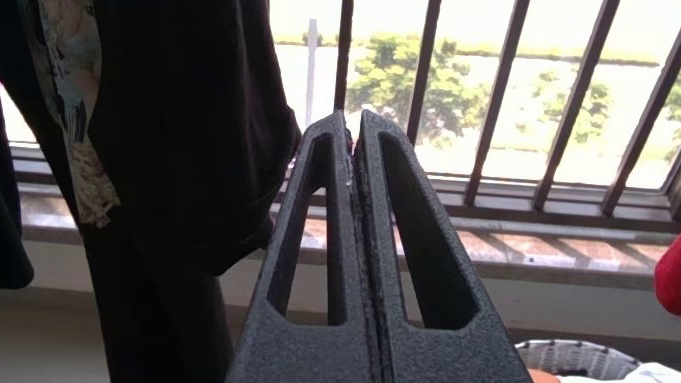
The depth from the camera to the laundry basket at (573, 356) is 3.6 ft.
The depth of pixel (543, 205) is 4.6 ft.
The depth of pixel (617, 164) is 4.8 ft.
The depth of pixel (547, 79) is 4.3 ft.
